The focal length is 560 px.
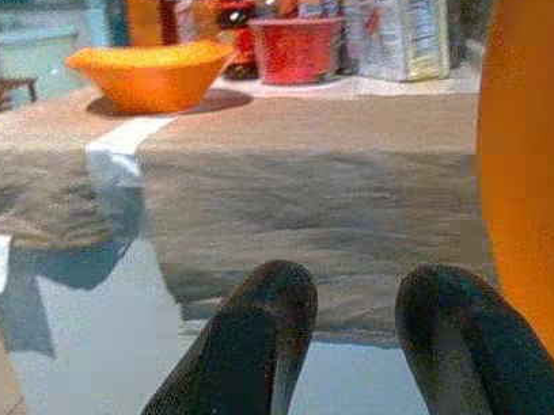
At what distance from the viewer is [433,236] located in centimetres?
45.0

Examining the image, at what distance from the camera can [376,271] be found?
0.48 metres

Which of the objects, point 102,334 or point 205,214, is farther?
point 102,334

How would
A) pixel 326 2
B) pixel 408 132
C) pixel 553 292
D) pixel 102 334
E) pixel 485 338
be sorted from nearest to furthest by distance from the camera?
pixel 485 338, pixel 553 292, pixel 408 132, pixel 102 334, pixel 326 2

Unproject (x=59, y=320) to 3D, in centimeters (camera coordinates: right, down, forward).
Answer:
(-23.0, 12.0, 58.9)

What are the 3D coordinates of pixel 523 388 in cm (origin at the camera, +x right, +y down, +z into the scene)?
(2.8, 2.1, 6.1)

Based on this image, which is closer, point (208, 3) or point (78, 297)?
point (78, 297)

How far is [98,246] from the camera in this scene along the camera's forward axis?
0.54 m

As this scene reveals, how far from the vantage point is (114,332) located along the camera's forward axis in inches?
22.79

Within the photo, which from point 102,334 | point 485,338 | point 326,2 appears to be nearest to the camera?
point 485,338

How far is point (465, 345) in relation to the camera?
0.231 feet

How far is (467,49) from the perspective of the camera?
2.774ft

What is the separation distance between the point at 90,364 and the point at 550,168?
0.52 m

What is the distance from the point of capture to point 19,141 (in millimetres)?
520

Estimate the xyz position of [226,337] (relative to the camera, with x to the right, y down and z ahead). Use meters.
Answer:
(-0.007, 0.017, 0.072)

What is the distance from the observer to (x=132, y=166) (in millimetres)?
480

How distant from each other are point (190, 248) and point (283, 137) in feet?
0.42

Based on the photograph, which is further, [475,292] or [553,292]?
[553,292]

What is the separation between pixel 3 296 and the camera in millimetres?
592

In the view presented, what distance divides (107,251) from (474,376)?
509 millimetres

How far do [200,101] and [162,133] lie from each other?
134mm

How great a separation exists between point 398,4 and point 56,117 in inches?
16.97

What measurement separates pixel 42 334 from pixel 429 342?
596mm
